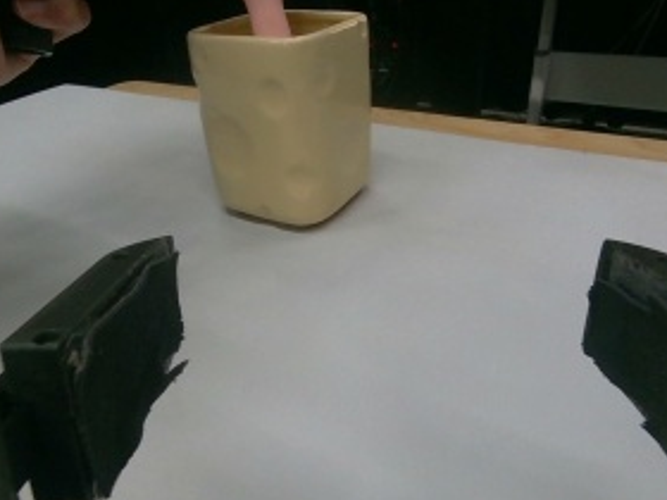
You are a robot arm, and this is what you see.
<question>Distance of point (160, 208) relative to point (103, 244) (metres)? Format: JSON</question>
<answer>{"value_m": 0.048}</answer>
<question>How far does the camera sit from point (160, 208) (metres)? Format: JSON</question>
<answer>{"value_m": 0.346}</answer>
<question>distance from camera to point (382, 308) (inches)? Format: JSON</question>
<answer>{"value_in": 9.7}</answer>
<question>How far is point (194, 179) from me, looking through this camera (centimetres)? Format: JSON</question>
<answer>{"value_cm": 38.1}</answer>
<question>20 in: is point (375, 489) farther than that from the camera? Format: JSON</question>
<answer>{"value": false}</answer>
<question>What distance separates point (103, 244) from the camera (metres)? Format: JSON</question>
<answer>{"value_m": 0.311}</answer>
